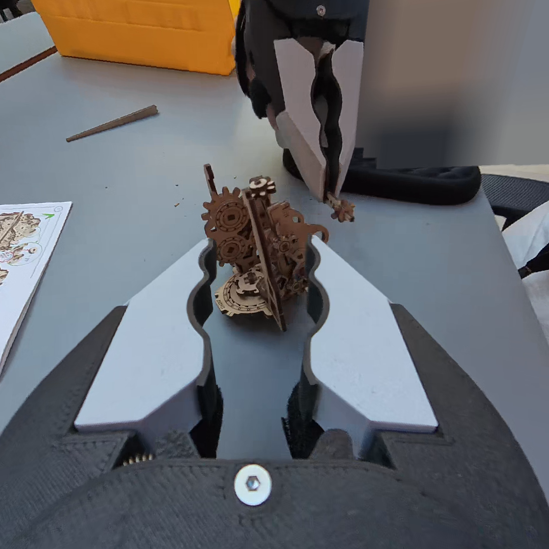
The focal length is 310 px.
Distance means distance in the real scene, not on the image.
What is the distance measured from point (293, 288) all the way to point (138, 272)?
11.3 centimetres

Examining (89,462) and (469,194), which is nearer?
(89,462)

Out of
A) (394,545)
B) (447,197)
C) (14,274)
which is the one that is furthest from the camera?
(447,197)

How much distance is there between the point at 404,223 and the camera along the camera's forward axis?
265 mm

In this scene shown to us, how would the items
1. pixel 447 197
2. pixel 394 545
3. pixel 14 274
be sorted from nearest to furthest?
pixel 394 545 < pixel 14 274 < pixel 447 197

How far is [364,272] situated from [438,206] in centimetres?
11.2

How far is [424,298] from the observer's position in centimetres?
21.8

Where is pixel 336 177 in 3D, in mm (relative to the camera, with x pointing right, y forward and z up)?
(42, 214, 67)

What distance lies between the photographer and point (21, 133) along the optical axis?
1.034 ft

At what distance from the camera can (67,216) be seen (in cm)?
24.5

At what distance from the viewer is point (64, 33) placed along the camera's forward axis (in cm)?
42.3

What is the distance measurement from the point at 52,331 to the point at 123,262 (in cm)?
6.1

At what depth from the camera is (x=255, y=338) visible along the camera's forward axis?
19.0cm

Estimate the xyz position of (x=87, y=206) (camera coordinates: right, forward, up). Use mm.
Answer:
(-156, 253, 57)

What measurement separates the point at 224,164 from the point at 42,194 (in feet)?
0.525

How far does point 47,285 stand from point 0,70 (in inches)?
16.72

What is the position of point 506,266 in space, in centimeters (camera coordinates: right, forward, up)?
(17.3, 24.1, 0.7)

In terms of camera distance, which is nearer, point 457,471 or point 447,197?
point 457,471

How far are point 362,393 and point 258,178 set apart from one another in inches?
5.03

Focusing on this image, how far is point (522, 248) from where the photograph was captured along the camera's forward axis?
33.2 centimetres

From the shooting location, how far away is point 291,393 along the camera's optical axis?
6.77 inches

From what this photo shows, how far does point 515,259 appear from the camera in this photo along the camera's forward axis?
0.332m
